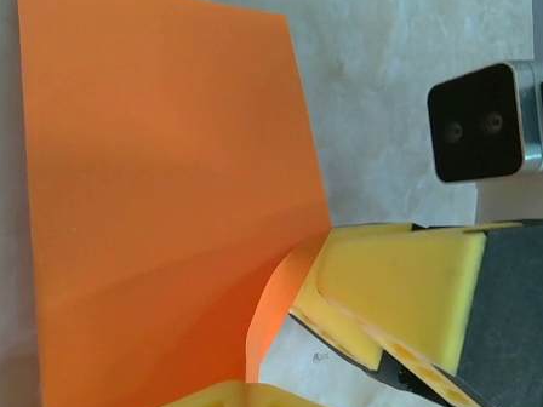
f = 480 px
At what distance from the camera does the spot at pixel (450, 198) appear? Answer: 375 mm
Please report the distance between the lens and the spot at pixel (398, 27). Answer: 309 mm
How far is the spot at pixel (206, 168) from where the picture was taken? Answer: 170 mm
depth of the spot at pixel (296, 327) Answer: 235 mm
Is it the case that the spot at pixel (119, 24) is closer to the camera than the spot at pixel (473, 222)? True or false? Answer: true
distance camera the spot at pixel (146, 13) Answer: 167 mm
